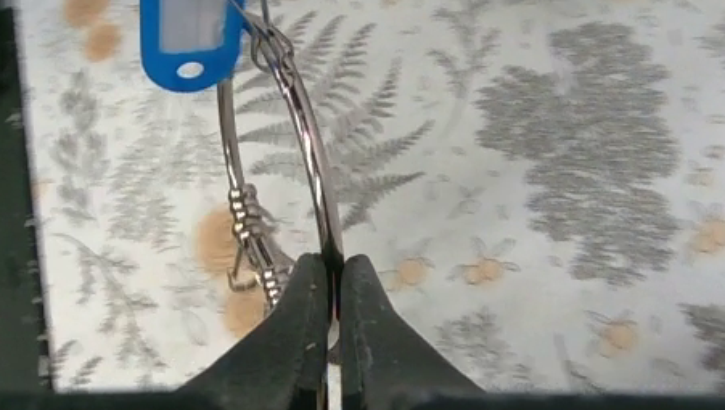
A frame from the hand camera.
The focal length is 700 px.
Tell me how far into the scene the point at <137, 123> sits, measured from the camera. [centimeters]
40.6
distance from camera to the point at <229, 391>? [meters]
0.077
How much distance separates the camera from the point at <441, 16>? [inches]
14.6
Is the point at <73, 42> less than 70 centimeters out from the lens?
Yes
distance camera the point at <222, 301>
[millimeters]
350
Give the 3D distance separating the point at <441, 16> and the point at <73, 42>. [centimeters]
24.5
